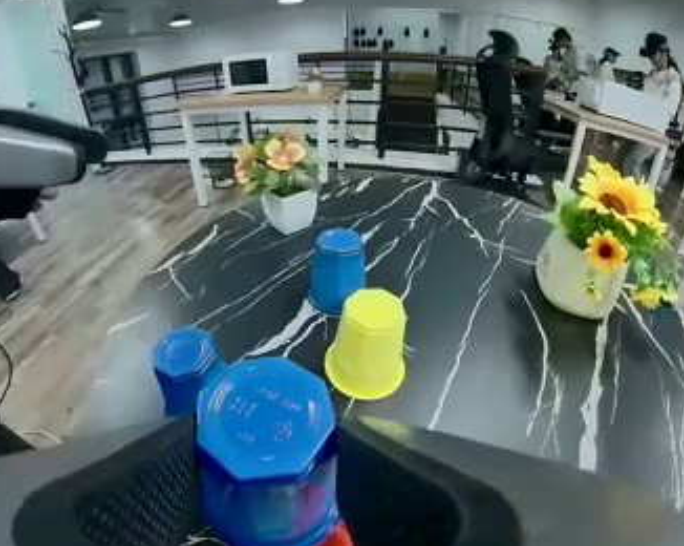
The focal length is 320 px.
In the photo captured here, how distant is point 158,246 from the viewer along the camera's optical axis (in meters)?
1.783

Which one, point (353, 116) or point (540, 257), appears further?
point (353, 116)

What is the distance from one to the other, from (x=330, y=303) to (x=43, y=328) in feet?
5.550

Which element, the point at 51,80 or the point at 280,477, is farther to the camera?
the point at 51,80

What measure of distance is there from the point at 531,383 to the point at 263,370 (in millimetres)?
296

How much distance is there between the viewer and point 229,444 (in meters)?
0.099

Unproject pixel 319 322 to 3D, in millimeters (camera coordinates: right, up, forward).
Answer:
(-23, -55, 349)

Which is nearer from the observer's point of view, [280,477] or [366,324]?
[280,477]

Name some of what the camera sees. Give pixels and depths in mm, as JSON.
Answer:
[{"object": "blue cup", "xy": [269, 444], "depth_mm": 102}]

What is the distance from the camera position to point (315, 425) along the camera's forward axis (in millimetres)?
109

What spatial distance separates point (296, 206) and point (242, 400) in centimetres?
38.7

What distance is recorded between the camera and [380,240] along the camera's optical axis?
491 millimetres

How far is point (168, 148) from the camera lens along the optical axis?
329.0cm

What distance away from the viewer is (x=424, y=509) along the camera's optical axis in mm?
71

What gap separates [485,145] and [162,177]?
2867 mm

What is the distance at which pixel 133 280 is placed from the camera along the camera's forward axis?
1506 millimetres

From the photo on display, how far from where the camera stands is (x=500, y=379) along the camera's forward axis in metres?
0.304

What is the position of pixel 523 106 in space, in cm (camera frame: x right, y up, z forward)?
(156.0, 134.1, 238.6)
